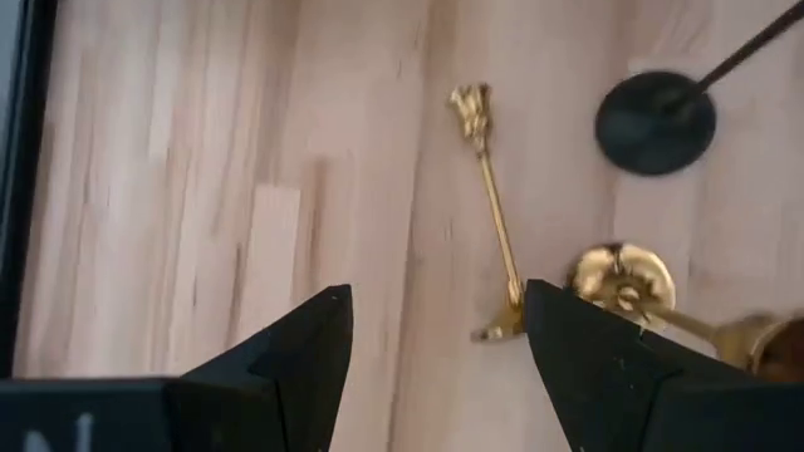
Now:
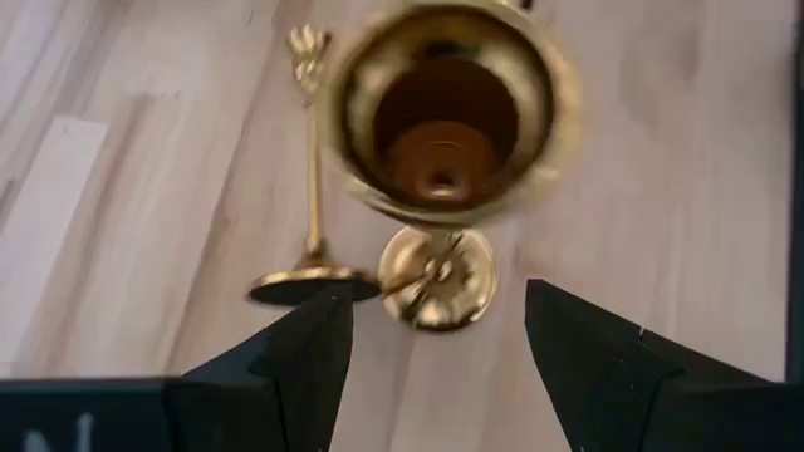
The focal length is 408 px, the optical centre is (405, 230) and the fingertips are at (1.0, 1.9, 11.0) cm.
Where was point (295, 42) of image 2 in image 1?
[460, 105]
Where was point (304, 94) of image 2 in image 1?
[474, 148]
